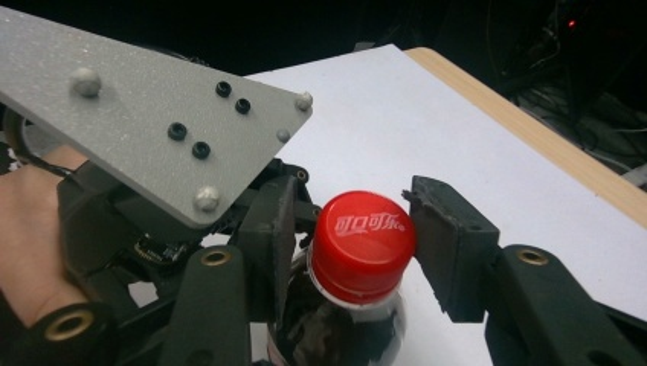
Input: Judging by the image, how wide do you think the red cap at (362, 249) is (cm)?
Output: About 2.9 cm.
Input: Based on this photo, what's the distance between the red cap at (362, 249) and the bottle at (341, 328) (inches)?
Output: roughly 1.3 in
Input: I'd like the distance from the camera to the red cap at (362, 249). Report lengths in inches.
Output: Around 3.9 in.
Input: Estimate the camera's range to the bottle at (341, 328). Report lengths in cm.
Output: The bottle at (341, 328) sits about 11.3 cm away.
